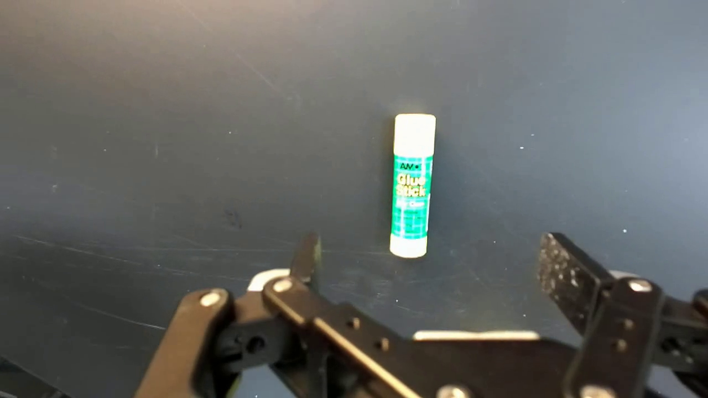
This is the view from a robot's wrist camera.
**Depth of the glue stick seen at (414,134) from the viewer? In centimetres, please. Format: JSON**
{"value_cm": 30.9}

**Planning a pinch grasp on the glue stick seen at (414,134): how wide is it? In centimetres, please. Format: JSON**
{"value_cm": 2.8}

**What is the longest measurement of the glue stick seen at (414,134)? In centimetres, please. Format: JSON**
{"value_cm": 11.5}

